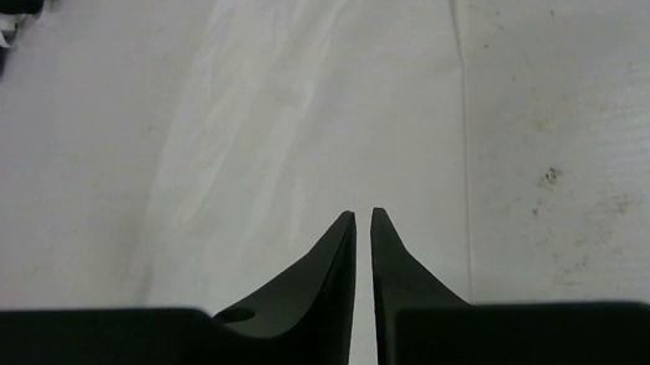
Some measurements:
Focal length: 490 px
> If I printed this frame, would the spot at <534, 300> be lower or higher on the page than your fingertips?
lower
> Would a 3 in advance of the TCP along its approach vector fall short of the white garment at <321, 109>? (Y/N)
Y
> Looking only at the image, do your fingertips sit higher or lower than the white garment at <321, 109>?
lower
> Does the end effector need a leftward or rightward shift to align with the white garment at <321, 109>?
left
